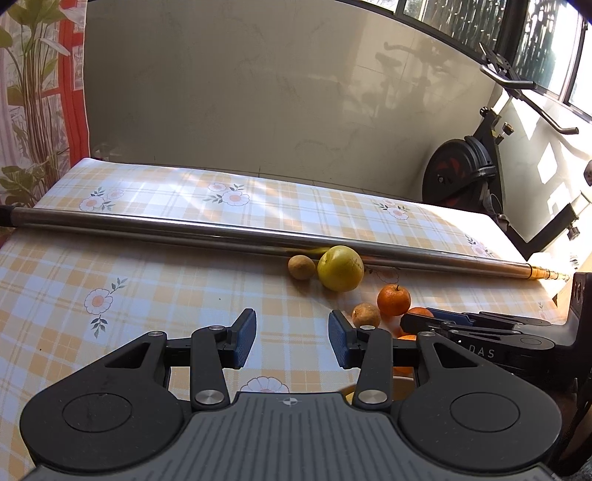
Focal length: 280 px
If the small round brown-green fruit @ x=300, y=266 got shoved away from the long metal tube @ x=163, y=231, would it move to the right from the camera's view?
yes
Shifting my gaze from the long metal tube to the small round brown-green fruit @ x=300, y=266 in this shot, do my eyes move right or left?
right
